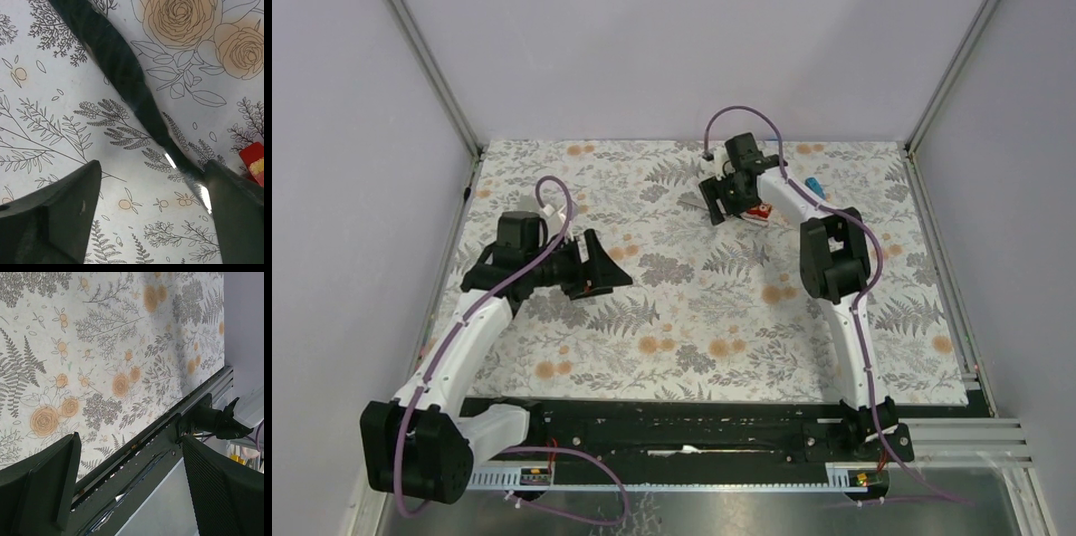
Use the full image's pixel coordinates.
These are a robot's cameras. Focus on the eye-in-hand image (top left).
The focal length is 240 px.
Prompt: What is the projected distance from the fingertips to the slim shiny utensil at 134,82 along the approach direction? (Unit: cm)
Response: 2.9 cm

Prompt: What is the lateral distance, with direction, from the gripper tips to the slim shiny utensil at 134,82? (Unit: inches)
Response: Left 0.4 in

